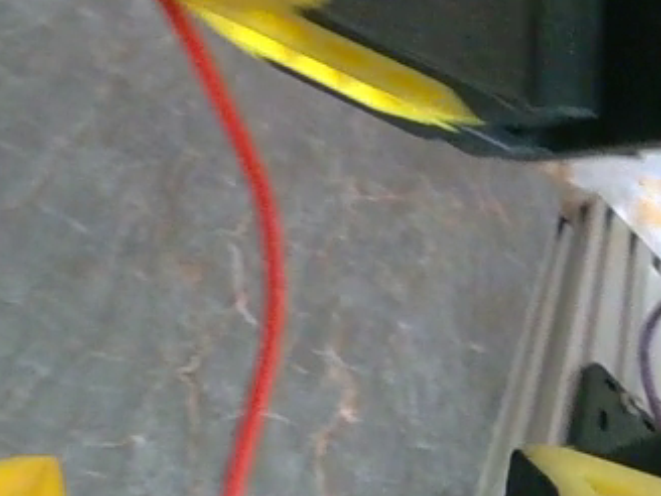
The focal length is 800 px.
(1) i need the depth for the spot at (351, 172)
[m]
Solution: 0.451 m.
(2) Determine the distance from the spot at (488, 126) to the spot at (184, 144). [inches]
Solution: 10.0 in.
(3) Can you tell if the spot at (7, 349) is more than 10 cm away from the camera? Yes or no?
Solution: Yes.
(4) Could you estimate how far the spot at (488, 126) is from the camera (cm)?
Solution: 13.4 cm.
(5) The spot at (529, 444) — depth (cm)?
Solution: 42.4 cm.
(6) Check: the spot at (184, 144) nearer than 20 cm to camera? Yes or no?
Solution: No.
